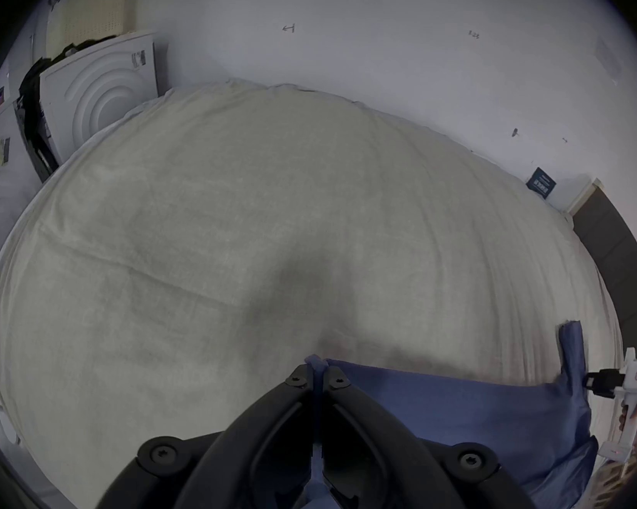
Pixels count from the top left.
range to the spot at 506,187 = 522mm.
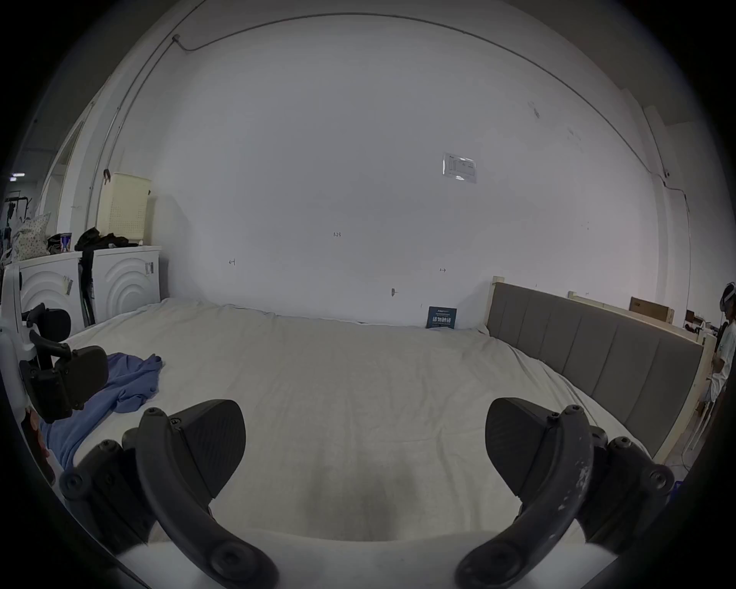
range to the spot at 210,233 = 1112mm.
